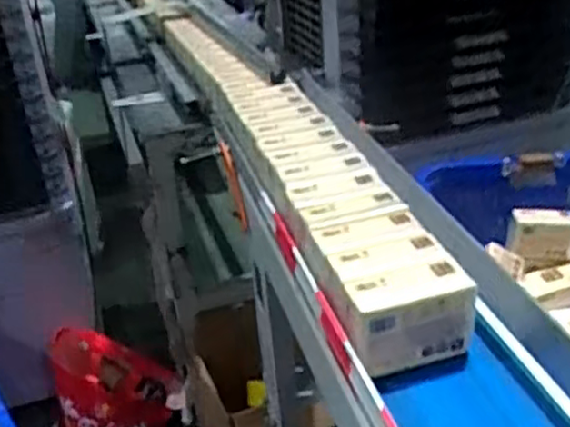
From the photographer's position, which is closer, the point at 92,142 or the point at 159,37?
the point at 159,37

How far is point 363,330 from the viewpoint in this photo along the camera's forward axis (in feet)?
2.08

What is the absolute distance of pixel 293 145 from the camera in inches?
37.22

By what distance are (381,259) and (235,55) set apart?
2.371 feet

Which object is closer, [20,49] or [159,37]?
[20,49]

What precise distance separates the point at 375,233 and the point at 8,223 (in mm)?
993

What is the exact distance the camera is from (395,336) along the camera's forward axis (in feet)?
2.10

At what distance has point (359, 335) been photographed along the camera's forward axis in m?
0.64

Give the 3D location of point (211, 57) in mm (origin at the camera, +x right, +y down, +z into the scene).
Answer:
(-138, -293, 1300)

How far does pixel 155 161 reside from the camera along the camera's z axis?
1.25 meters

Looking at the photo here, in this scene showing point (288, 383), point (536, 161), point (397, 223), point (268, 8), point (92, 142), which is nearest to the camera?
point (397, 223)

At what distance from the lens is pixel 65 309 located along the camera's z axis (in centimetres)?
151.9

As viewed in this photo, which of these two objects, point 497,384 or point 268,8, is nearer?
point 497,384

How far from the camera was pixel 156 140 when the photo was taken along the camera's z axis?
120.7 cm

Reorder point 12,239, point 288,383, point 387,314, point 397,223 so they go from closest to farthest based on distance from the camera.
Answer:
point 387,314 → point 397,223 → point 288,383 → point 12,239

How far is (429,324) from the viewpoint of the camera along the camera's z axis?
2.118ft

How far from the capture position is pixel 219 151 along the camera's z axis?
1.11 metres

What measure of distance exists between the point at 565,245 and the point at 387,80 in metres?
0.48

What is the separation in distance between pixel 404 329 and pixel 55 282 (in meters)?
1.06

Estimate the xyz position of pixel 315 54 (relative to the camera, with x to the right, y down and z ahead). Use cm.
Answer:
(6.4, -33.6, 145.5)

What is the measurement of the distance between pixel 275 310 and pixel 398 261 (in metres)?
0.43

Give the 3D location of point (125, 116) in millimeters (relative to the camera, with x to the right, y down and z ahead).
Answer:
(-314, -191, 1378)

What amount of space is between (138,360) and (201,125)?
595 millimetres
